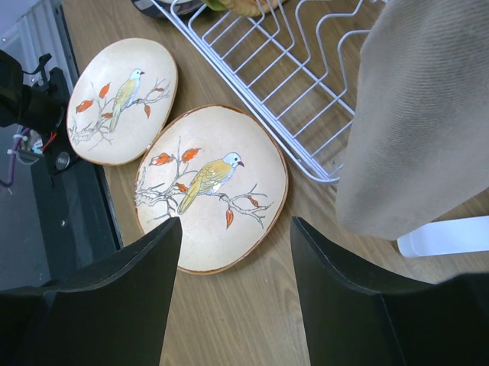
The forward distance from the fingertips along the approach axis to the peach bird plate at 212,171 is seventeen centimetres.
The left-right offset of the peach bird plate at 212,171 with respect to the end effector is three centimetres left.
